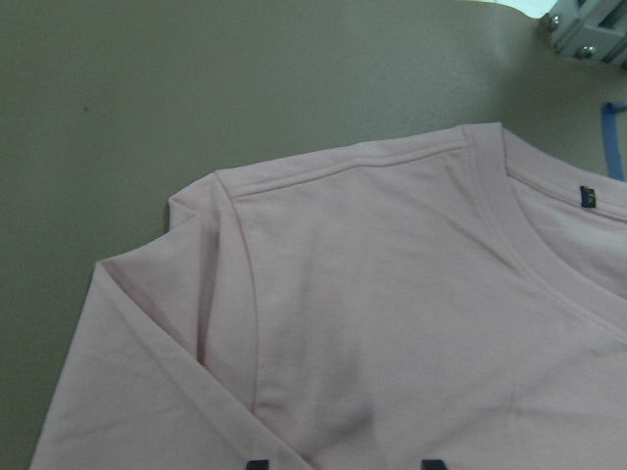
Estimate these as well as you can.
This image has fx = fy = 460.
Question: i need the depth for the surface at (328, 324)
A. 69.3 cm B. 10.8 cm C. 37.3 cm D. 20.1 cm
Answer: D

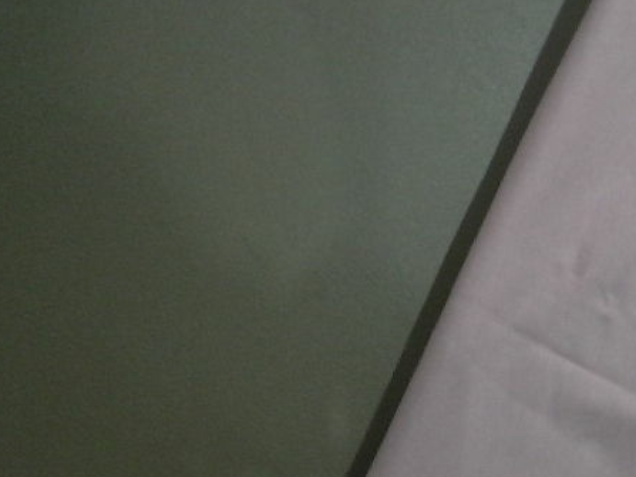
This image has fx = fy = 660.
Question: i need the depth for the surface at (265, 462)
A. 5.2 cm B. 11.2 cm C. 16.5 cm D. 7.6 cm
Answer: C

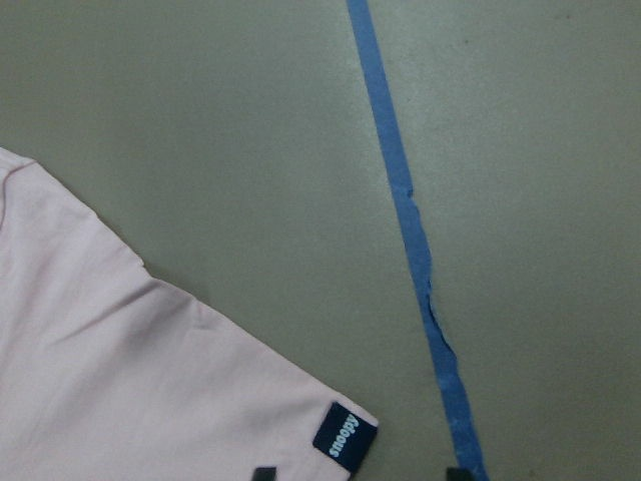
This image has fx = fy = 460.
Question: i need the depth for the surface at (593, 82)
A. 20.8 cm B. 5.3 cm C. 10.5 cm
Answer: A

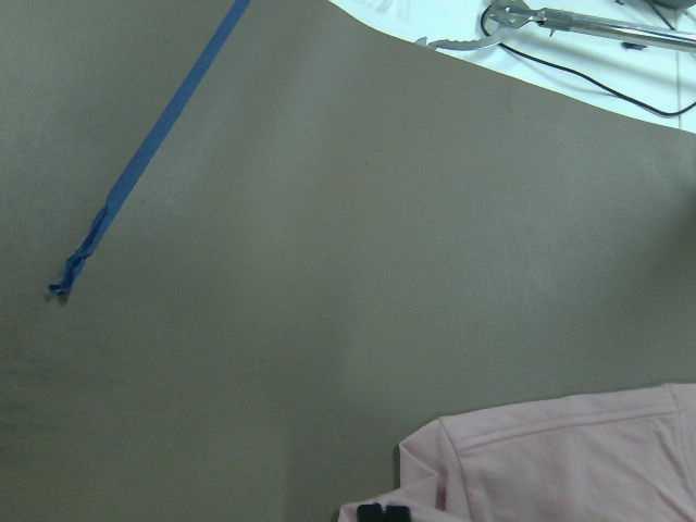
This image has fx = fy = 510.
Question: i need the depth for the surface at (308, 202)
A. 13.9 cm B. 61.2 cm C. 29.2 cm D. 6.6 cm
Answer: C

